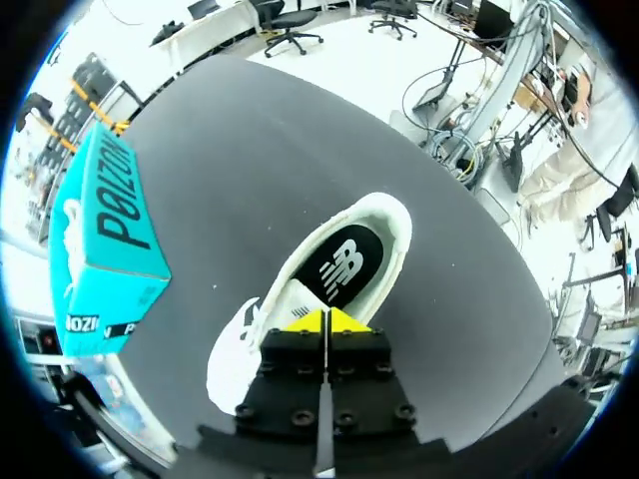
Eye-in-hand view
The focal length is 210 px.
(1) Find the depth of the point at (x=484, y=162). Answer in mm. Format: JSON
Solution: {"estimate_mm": 806}
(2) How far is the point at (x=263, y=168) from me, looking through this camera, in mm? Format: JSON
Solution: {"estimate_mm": 286}
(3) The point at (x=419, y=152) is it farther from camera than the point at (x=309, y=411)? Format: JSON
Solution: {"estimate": true}
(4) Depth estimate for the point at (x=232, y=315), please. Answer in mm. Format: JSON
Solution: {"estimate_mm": 235}
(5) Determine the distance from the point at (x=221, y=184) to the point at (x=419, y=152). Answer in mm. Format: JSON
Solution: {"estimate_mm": 305}
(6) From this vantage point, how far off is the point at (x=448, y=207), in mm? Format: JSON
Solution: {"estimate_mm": 253}
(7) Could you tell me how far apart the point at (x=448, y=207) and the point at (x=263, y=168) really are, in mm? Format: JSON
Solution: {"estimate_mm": 270}
